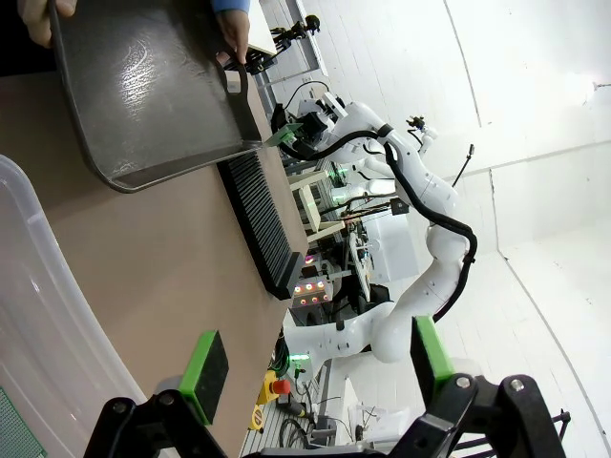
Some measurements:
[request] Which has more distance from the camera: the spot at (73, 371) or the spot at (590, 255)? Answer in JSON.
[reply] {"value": "spot at (590, 255)"}
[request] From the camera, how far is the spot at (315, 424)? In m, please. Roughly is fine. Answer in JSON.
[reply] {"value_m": 1.1}
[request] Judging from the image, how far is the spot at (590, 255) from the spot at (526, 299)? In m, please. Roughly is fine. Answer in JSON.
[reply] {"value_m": 1.4}
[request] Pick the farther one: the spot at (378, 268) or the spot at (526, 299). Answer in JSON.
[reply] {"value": "spot at (526, 299)"}
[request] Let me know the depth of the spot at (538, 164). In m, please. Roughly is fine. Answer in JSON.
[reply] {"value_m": 4.0}
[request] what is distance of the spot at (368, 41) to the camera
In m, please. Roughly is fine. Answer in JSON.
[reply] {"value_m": 3.6}
